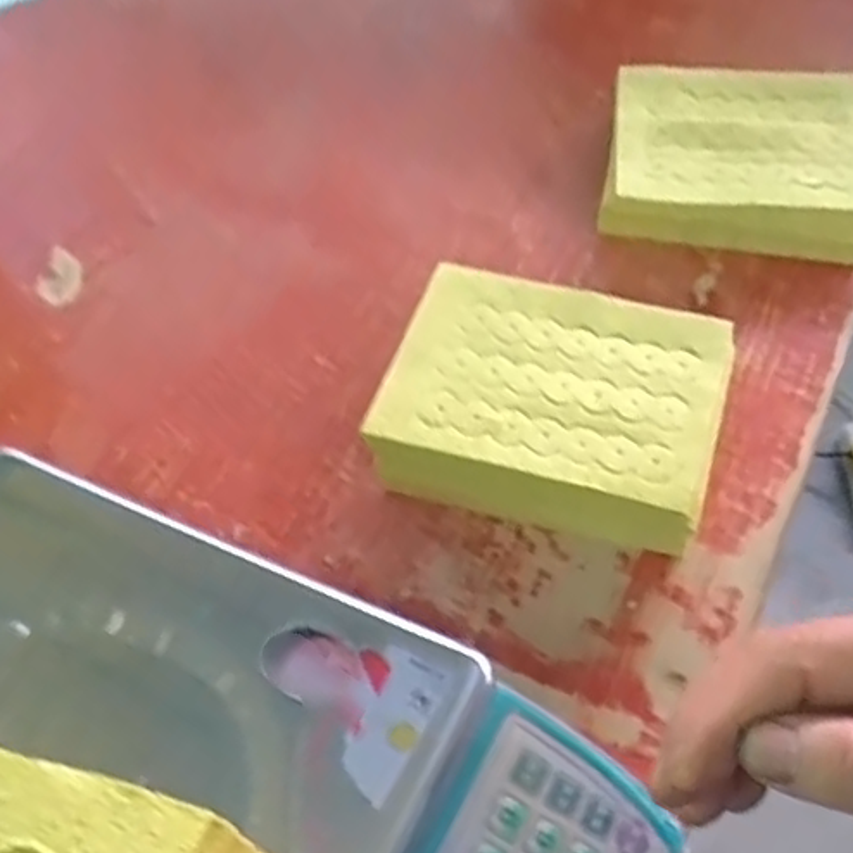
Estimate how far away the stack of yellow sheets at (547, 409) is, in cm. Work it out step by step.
Edge pixels: (384, 375), (715, 449)
Real span: about 17.7 cm
Span in pixels = sqrt((715 - 384)^2 + (449 - 375)^2) = 339 px
Focal length: about 970 px
Depth = focal length * real span / span in pixels = 970 * 17.7 / 339 = 50.6 cm
